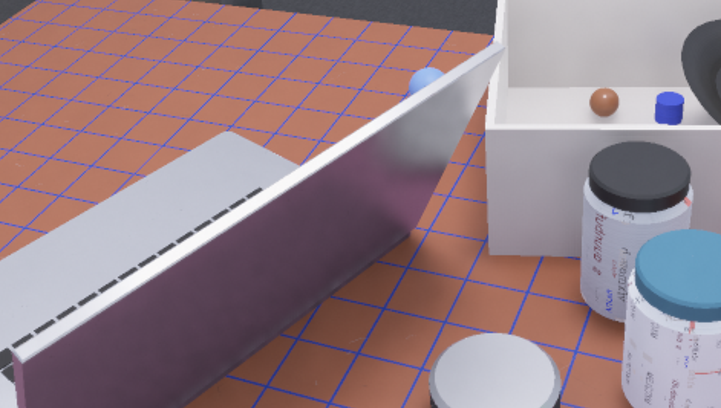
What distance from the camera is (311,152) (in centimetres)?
93.9

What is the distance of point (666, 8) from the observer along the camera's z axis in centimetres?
91.3

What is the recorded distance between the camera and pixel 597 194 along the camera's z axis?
67.1 cm

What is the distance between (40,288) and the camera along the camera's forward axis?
2.626 ft

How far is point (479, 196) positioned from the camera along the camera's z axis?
2.817 ft

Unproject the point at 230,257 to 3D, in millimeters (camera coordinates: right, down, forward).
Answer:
(-72, 29, 555)

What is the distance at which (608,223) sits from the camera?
0.670m

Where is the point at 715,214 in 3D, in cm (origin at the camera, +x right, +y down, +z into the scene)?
(26.4, 0.8, 73.9)

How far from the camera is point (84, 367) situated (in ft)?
1.695

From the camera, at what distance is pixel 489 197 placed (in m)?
0.762

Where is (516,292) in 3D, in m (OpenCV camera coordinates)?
(0.119, 0.067, 0.759)

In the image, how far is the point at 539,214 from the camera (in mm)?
764
